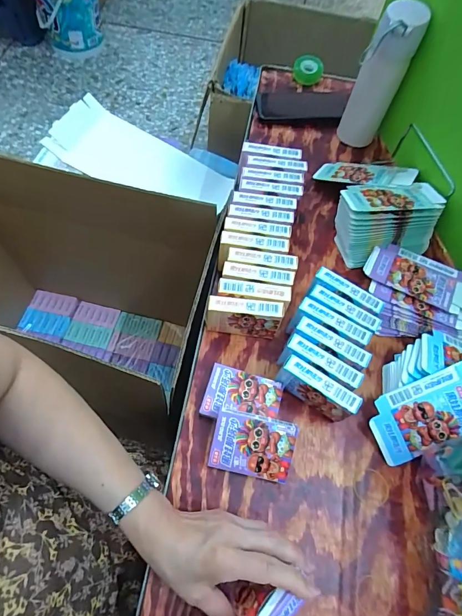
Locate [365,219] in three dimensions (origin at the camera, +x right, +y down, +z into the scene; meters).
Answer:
(0.192, -0.125, 0.545)

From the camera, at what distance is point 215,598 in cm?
29.9

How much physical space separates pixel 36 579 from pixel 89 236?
2.066 feet

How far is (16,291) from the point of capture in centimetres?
105.5

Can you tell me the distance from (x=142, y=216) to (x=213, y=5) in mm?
1982

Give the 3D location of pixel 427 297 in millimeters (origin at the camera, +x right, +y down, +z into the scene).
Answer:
(270, -13, 520)

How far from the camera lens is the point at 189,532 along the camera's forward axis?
0.308 meters

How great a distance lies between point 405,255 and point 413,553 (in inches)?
15.35

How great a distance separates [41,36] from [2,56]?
0.217 meters

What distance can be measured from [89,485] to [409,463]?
37.5cm

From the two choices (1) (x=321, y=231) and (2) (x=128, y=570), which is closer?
(2) (x=128, y=570)

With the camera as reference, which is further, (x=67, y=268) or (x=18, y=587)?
(x=67, y=268)

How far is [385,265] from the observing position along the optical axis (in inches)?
21.41

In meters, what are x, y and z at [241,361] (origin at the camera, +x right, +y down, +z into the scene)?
(0.013, 0.074, 0.488)

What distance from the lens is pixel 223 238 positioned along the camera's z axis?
501mm

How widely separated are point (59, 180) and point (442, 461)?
2.228 ft

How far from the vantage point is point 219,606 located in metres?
0.300

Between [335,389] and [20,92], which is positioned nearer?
[335,389]

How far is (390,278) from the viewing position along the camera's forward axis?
53.2 cm

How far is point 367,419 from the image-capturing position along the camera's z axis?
458 millimetres

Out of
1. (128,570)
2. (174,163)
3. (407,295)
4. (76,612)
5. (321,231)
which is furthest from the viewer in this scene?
(174,163)

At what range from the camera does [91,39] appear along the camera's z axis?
183.1 centimetres

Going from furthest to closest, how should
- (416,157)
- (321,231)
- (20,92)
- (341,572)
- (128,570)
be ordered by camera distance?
(20,92), (416,157), (321,231), (128,570), (341,572)
